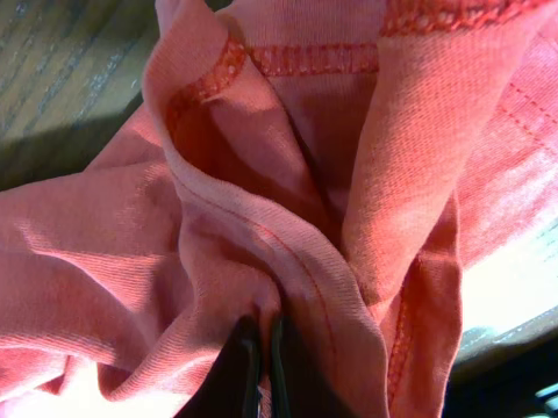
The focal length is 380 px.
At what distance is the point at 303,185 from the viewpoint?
0.365 ft

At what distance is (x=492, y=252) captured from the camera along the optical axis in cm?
15.1

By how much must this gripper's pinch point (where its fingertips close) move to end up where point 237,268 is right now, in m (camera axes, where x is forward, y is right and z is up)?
(0.007, -0.007, 0.018)

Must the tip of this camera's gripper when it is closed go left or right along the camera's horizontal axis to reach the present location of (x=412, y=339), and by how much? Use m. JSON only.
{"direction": "right", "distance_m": 0.052}

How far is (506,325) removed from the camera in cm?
19.2

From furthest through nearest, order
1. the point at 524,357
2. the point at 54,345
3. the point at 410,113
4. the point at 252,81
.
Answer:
the point at 524,357
the point at 54,345
the point at 252,81
the point at 410,113

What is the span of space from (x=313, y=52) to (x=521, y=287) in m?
0.147

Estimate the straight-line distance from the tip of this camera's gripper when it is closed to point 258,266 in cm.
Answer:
2.0

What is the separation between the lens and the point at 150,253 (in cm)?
12.1

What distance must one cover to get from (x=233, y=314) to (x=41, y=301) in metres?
0.078

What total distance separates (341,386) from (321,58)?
8.8 cm

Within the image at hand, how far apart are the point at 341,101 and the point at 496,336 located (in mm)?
160

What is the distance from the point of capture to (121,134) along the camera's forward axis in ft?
0.378

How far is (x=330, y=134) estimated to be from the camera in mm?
114

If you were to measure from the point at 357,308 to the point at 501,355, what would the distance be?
0.159m

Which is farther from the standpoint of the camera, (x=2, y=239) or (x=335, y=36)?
(x=2, y=239)

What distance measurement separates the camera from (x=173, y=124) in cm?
10.2

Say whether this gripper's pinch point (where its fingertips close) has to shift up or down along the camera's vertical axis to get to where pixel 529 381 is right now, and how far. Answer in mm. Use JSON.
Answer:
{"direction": "down", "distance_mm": 57}

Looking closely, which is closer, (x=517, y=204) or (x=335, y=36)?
(x=335, y=36)

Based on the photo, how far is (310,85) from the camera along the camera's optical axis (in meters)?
0.108

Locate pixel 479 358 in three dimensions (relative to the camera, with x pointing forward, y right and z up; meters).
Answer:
(0.206, 0.107, -0.080)

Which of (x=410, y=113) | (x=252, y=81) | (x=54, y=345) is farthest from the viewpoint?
(x=54, y=345)

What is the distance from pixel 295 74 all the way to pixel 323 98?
0.010 metres

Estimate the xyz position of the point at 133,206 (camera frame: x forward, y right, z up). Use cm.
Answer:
(11.9, -4.7, 0.1)

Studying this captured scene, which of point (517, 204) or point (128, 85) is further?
point (517, 204)

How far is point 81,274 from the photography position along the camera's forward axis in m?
0.129

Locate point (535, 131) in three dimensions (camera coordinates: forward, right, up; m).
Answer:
(0.124, 0.082, 0.025)
